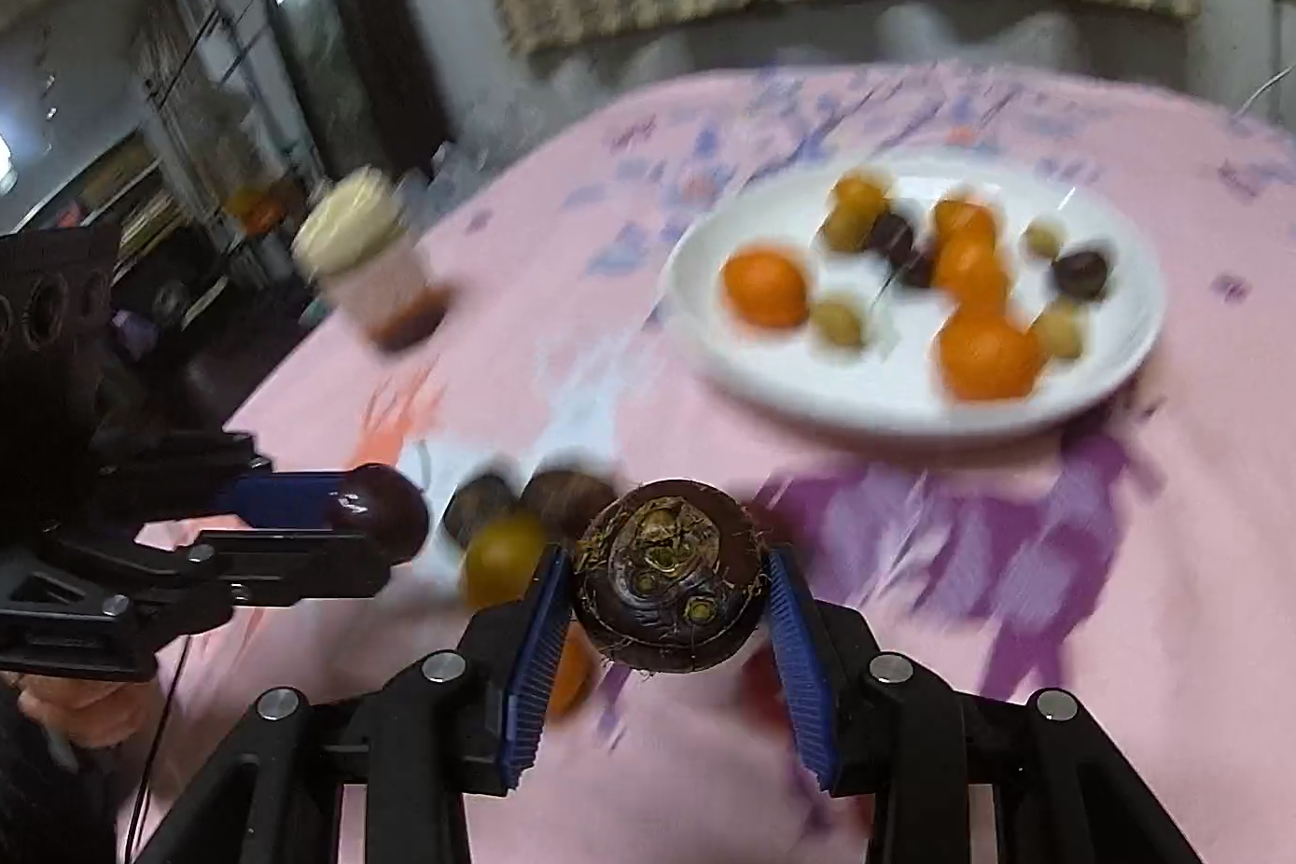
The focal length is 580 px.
> Which would a tape measure from the camera show a smaller reading for, the dark chestnut-like fruit located at [668, 585] or the yellow-green fruit located at [503, 555]?
A. the yellow-green fruit
B. the dark chestnut-like fruit
B. the dark chestnut-like fruit
> If the two objects were actually the same size, which would look bigger in the image, the yellow-green fruit located at [503, 555] or the dark chestnut-like fruit located at [668, 585]?
A. the dark chestnut-like fruit
B. the yellow-green fruit
A. the dark chestnut-like fruit
> When the white oval plate located at [886, 391] is dragged toward the photo's centre, which side of it trails, right or left?
A. right
B. left
A. right
